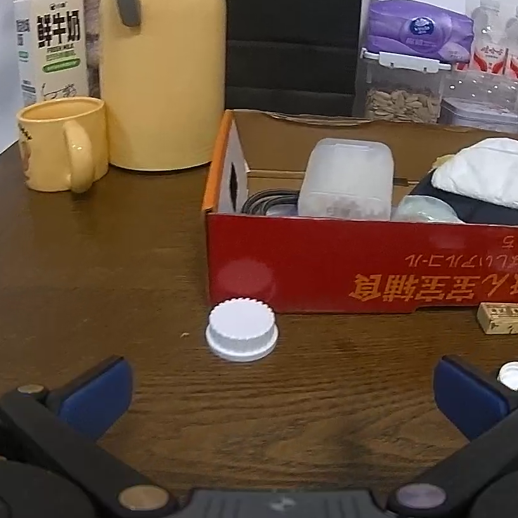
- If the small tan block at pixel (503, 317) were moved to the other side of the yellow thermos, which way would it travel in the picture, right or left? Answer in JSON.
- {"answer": "left"}
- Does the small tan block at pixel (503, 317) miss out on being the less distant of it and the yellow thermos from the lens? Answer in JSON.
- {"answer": "no"}
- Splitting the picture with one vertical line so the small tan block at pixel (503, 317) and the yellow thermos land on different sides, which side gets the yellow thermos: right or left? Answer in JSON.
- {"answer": "left"}
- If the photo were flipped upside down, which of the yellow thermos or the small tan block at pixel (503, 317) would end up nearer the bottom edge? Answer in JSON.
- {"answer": "the yellow thermos"}
